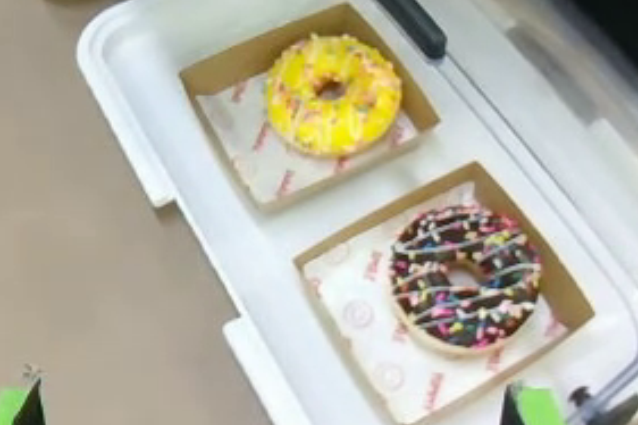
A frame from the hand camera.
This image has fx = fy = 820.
Operator: What's the yellow donut seen at (x=334, y=92)'s width?
Robot: about 4 inches
Operator: How far is the yellow donut seen at (x=334, y=92) from me, looking through this camera?
Robot: about 22 inches
